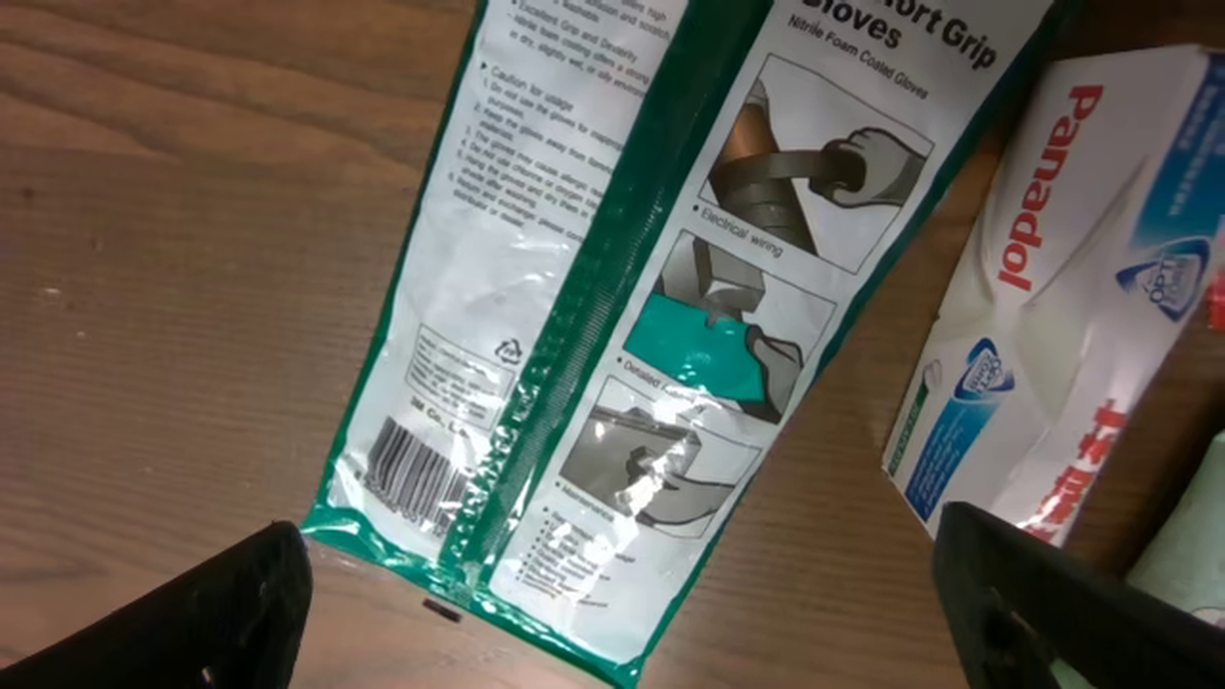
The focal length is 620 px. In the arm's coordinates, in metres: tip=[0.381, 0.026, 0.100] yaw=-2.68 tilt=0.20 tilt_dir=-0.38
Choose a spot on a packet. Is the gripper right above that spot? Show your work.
Packet: pixel (623, 305)
Where the gripper would land: (650, 378)
Gap right in the image ≈ -0.009 m
Gap up in the image ≈ 0.020 m
Image right, in the arm's axes = (cos(yaw), sin(yaw)) = (cos(-2.68), sin(-2.68)) = (-0.895, -0.445)
Image up, in the arm's axes = (-sin(yaw), cos(yaw)) = (0.445, -0.895)
Move = gap right × image right + gap up × image up = -0.009 × (-0.895, -0.445) + 0.020 × (0.445, -0.895) = (0.017, -0.014) m
Target = tip + move = (0.381, 0.026) + (0.017, -0.014) = (0.398, 0.012) m
Length of the move = √(0.017² + (-0.014)²) = 0.022 m
Lined up (within 0.02 m)? 0.022 ≥ 0.02, so no
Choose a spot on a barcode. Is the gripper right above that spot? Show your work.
Barcode: pixel (414, 479)
Where the gripper would land: (650, 378)
Gap right in the image ≈ -0.080 m
Gap up in the image ≈ -0.044 m
Image right, in the arm's axes = (cos(yaw), sin(yaw)) = (cos(-2.68), sin(-2.68)) = (-0.895, -0.445)
Image up, in the arm's axes = (-sin(yaw), cos(yaw)) = (0.445, -0.895)
Move = gap right × image right + gap up × image up = -0.080 × (-0.895, -0.445) + (-0.044) × (0.445, -0.895) = (0.052, 0.075) m
Target = tip + move = (0.381, 0.026) + (0.052, 0.075) = (0.433, 0.101) m
Length of the move = √(0.052² + 0.075²) = 0.091 m
Lined up (within 0.02 m)? 0.091 ≥ 0.02, so no
